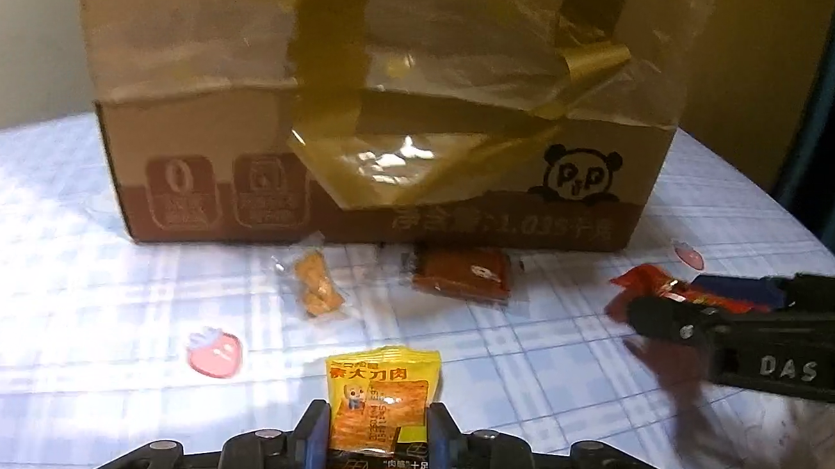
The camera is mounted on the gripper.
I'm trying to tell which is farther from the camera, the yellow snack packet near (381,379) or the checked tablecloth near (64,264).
checked tablecloth
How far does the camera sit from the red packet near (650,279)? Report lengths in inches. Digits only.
8.7
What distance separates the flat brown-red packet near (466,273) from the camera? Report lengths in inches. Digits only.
9.3
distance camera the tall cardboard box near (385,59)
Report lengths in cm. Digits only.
17.5
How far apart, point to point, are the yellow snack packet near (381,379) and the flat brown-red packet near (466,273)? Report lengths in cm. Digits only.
9.5
